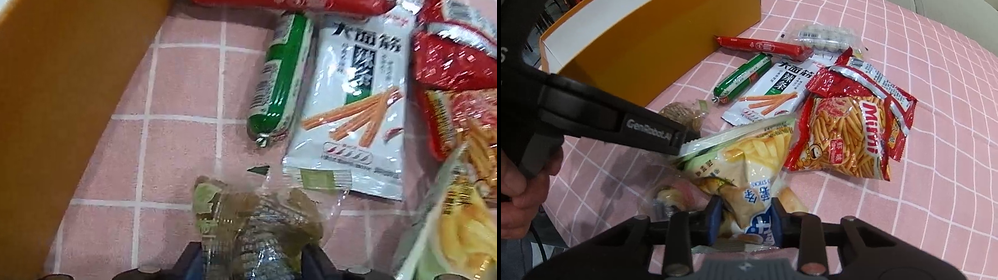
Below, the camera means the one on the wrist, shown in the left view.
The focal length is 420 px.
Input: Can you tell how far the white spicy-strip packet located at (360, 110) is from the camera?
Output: About 8.6 inches.
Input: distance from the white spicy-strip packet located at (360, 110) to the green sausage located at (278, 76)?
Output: About 1.9 inches.
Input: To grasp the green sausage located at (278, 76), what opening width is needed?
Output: About 0.8 inches.
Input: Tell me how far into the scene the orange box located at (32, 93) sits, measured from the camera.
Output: About 4.7 inches.
